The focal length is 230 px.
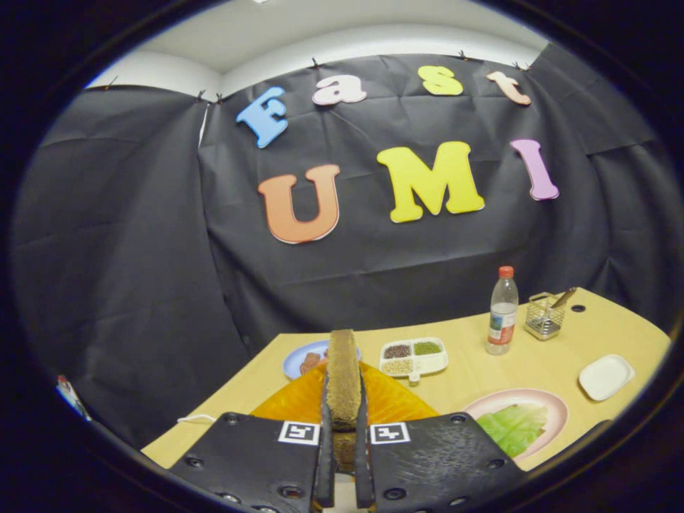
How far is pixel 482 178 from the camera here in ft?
2.32

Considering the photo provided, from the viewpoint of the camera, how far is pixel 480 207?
725mm

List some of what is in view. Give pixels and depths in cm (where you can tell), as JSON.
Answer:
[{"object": "light wooden bench", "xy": [474, 377], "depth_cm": 35.4}, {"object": "red cap", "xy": [506, 273], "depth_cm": 38.4}, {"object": "small white square dish", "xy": [605, 376]}, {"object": "wire mesh holder", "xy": [544, 315]}, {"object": "pale green leafy greens", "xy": [513, 425]}, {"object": "pink round plate", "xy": [549, 402]}]

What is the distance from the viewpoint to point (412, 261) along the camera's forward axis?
2.592ft

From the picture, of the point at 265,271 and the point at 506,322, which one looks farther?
the point at 265,271

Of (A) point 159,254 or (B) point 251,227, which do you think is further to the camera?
(B) point 251,227

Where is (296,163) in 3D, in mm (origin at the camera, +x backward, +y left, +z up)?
(-821, 181, 418)

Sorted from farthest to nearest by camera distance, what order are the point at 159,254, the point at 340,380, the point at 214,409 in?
the point at 159,254
the point at 214,409
the point at 340,380

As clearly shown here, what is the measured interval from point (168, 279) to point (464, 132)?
4.131 ft

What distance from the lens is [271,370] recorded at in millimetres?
536

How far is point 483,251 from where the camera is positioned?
735mm

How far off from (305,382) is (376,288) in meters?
0.73

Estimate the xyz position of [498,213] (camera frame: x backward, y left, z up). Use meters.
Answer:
(-0.704, -0.585, 0.190)

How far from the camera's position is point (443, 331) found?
0.58 meters

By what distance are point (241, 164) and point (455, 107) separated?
94.2 centimetres

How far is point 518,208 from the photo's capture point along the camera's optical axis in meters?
0.67

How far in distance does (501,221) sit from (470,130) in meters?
0.45

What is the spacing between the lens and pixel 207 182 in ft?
2.50
